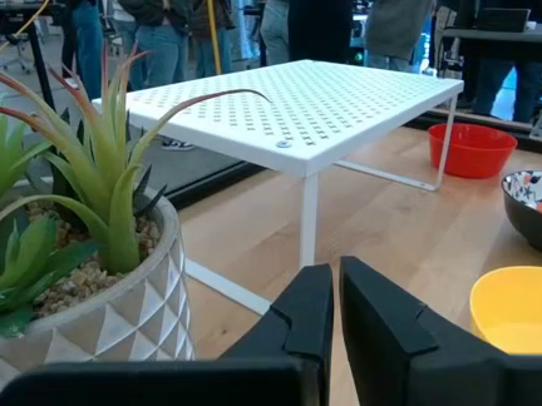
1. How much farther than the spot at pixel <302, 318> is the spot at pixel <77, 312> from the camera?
2.6 in.
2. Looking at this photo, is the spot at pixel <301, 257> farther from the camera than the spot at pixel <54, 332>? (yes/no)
Yes.
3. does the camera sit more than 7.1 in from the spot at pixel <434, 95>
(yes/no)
Yes.
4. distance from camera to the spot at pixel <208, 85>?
16.0 in.
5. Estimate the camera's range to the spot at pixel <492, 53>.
39.8 in.
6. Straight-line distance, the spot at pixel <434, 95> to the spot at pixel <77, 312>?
14.0 in.
